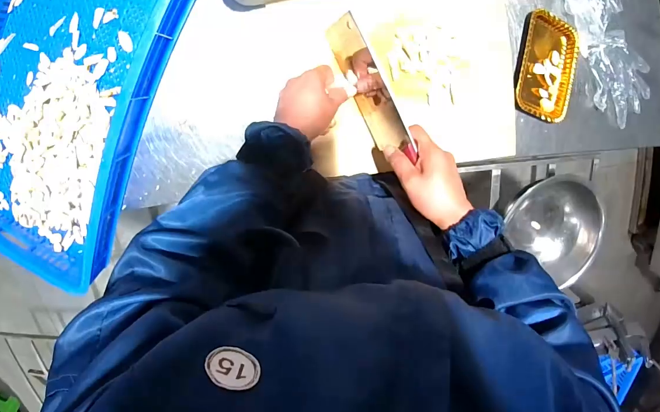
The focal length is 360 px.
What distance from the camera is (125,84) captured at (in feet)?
1.282

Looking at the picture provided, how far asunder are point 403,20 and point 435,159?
22.6 centimetres

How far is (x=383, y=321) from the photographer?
21.3 centimetres

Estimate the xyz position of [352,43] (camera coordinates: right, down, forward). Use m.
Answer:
(0.032, -0.234, 0.481)

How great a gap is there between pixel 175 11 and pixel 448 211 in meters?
0.460

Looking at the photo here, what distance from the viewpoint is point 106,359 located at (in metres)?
0.174

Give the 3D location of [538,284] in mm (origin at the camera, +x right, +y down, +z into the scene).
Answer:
(224, 84, 334)

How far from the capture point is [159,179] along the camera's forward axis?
53.8 cm

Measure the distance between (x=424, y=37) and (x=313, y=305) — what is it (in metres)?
0.427

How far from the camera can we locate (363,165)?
541 mm

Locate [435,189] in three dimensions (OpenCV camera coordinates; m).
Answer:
(0.122, -0.020, 0.408)

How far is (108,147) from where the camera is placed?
41.5 centimetres

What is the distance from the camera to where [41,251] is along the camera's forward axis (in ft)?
1.618

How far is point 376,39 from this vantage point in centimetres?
49.3

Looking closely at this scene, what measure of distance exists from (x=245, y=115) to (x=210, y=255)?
284 millimetres

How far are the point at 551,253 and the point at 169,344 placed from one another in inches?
40.01

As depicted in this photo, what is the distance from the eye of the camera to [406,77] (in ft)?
1.643

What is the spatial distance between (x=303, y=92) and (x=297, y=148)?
8.5cm
